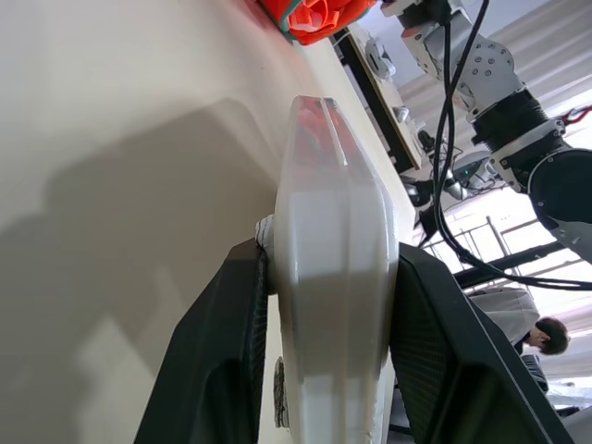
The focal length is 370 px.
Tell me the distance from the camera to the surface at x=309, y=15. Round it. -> 38 cm
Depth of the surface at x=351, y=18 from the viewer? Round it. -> 39 cm
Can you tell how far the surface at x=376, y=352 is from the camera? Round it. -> 8 cm
